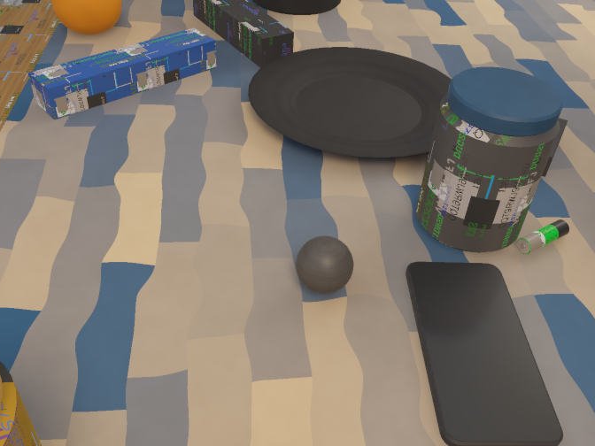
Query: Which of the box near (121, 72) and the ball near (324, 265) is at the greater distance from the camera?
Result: The box.
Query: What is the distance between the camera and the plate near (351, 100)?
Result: Maybe 67.0cm.
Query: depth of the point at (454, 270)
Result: Close to 46.4cm.
